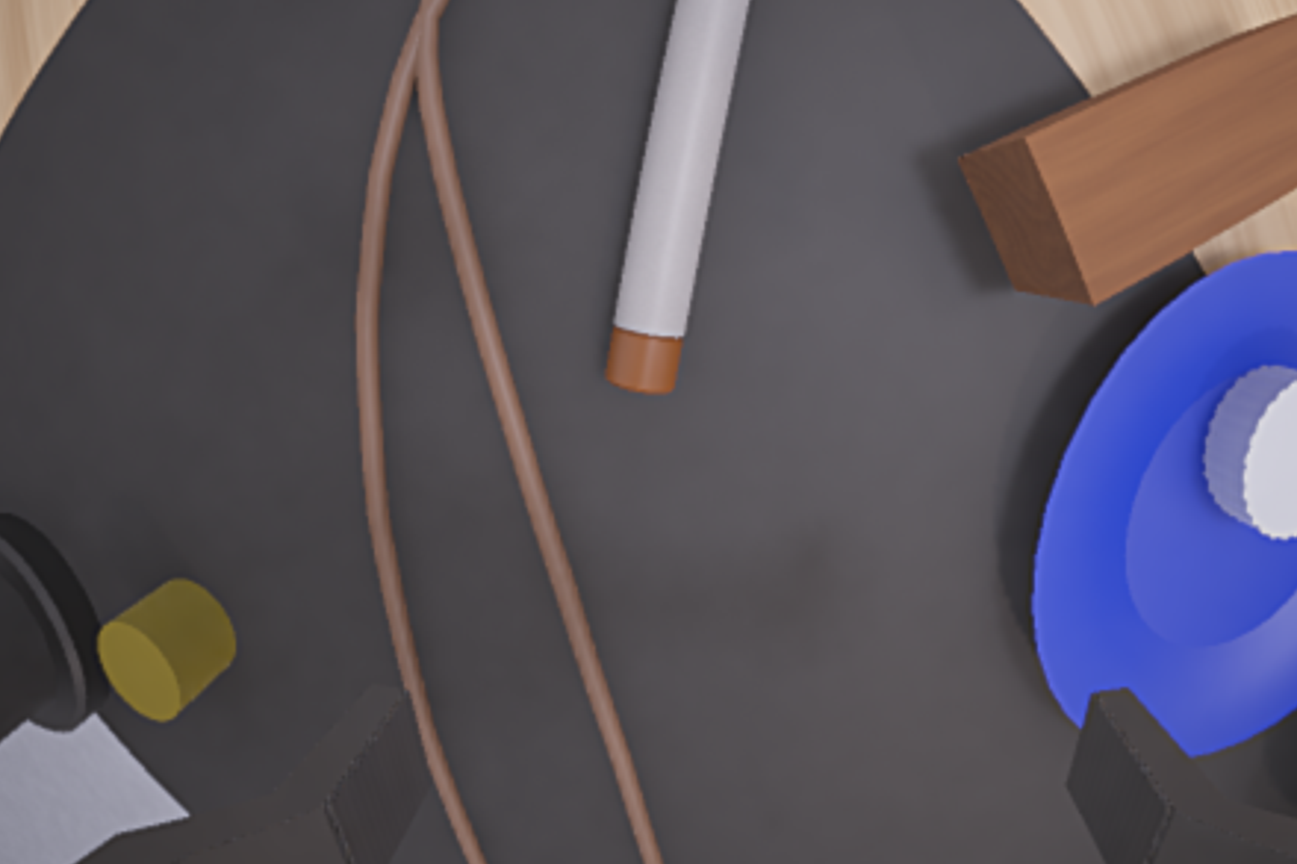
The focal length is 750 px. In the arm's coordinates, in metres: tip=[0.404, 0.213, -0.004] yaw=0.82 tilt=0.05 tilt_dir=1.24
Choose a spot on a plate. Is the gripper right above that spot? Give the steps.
Plate: pixel (1180, 555)
Spot straight below the gripper: (734, 533)
Error right in the picture ≈ 0.136 m
Error up in the picture ≈ -0.014 m
Picture right, in the arm's axes = (cos(yaw), sin(yaw)) = (cos(0.82), sin(0.82)) = (0.682, 0.731)
Picture up, in the arm's axes = (-sin(yaw), cos(yaw)) = (-0.731, 0.682)
Move = error right * picture right + error up * picture up = 0.136 * (0.682, 0.731) + (-0.014) * (-0.731, 0.682) = (0.103, 0.090) m
Goal = tip + move = (0.404, 0.213) + (0.103, 0.090) = (0.507, 0.303) m
Length of the move = sqrt(0.103^2 + 0.090^2) = 0.137 m
Lined up (within 0.02 m)? 0.137 >= 0.02, so no
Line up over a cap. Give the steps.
Cap: pixel (1280, 449)
Spot straight below the gripper: (734, 533)
Error right in the picture ≈ 0.151 m
Error up in the picture ≈ 0.024 m
Picture right, in the arm's axes = (cos(yaw), sin(yaw)) = (cos(0.82), sin(0.82)) = (0.682, 0.731)
Picture up, in the arm's axes = (-sin(yaw), cos(yaw)) = (-0.731, 0.682)
Move = error right * picture right + error up * picture up = 0.151 * (0.682, 0.731) + 0.024 * (-0.731, 0.682) = (0.085, 0.127) m
Goal = tip + move = (0.404, 0.213) + (0.085, 0.127) = (0.489, 0.340) m
Length of the move = sqrt(0.085^2 + 0.127^2) = 0.153 m
Lined up already (within 0.02 m)? 0.153 >= 0.02, so no
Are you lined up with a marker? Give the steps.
Marker: pixel (682, 148)
Spot straight below the gripper: (734, 533)
Error right in the picture ≈ -0.012 m
Error up in the picture ≈ 0.097 m
Picture right, in the arm's axes = (cos(yaw), sin(yaw)) = (cos(0.82), sin(0.82)) = (0.682, 0.731)
Picture up, in the arm's axes = (-sin(yaw), cos(yaw)) = (-0.731, 0.682)
Move = error right * picture right + error up * picture up = -0.012 * (0.682, 0.731) + 0.097 * (-0.731, 0.682) = (-0.079, 0.057) m
Goal = tip + move = (0.404, 0.213) + (-0.079, 0.057) = (0.325, 0.270) m
Length of the move = sqrt((-0.079)^2 + 0.057^2) = 0.097 m
Lined up (within 0.02 m)? 0.097 >= 0.02, so no
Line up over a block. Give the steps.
Block: pixel (1174, 157)
Spot straight below the gripper: (734, 533)
Error right in the picture ≈ 0.093 m
Error up in the picture ≈ 0.097 m
Picture right, in the arm's axes = (cos(yaw), sin(yaw)) = (cos(0.82), sin(0.82)) = (0.682, 0.731)
Picture up, in the arm's axes = (-sin(yaw), cos(yaw)) = (-0.731, 0.682)
Move = error right * picture right + error up * picture up = 0.093 * (0.682, 0.731) + 0.097 * (-0.731, 0.682) = (-0.007, 0.134) m
Goal = tip + move = (0.404, 0.213) + (-0.007, 0.134) = (0.397, 0.347) m
Length of the move = sqrt((-0.007)^2 + 0.134^2) = 0.134 m
Lined up already (within 0.02 m)? 0.134 >= 0.02, so no
